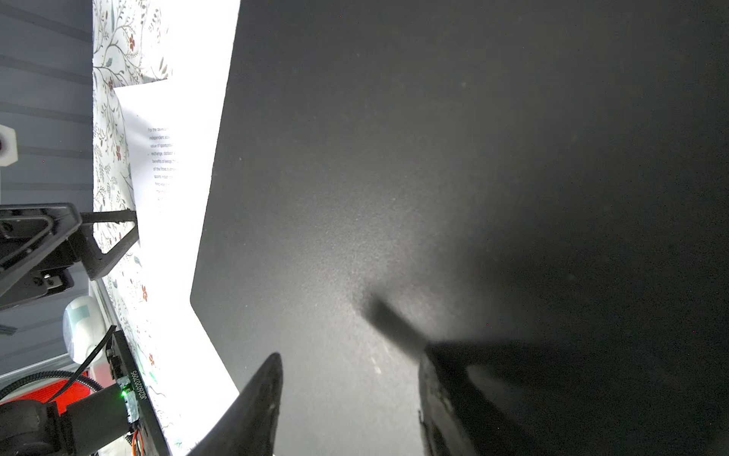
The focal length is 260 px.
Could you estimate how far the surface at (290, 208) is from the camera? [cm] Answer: Maybe 13.2 cm.
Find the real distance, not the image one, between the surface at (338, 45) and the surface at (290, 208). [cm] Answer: 7.2 cm or so.
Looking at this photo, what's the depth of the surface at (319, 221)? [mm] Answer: Maybe 121 mm.
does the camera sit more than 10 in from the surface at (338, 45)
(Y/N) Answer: N
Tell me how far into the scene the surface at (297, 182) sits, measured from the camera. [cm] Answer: Approximately 12.8 cm.
